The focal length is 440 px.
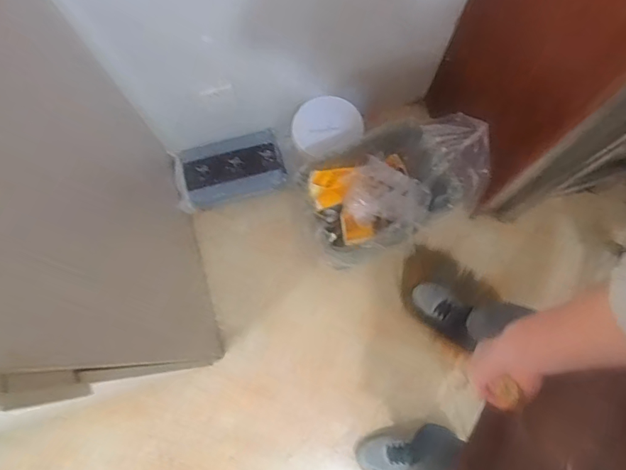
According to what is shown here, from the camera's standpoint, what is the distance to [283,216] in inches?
53.96

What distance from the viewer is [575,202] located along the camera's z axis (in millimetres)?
1355

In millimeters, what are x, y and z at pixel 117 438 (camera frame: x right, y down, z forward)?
(-525, 546, 1190)

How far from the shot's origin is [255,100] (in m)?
1.180

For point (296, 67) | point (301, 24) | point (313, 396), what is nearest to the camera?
point (301, 24)

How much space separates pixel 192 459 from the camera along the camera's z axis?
3.958 ft

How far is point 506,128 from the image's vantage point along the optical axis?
3.722 ft

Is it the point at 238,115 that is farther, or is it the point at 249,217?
the point at 249,217

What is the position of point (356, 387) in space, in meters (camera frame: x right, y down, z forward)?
(0.122, 0.425, 1.235)

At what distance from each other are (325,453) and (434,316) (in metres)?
0.483

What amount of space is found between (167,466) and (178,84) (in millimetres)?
991

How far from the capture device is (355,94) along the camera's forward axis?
1.262 metres

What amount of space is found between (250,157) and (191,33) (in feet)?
1.360

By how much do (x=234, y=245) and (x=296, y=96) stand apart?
47.4 centimetres

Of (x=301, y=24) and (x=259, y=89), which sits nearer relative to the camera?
(x=301, y=24)

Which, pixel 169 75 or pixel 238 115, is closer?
pixel 169 75

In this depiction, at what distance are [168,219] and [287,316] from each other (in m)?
0.444

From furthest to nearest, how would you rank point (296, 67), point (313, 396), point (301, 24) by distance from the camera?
point (313, 396) → point (296, 67) → point (301, 24)

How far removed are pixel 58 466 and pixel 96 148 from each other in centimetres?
84.7

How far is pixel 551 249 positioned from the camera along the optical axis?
134.8 centimetres

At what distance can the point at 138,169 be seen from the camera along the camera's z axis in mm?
1210

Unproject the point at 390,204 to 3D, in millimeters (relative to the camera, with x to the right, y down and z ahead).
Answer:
(198, -79, 1127)

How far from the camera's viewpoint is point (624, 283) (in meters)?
0.372
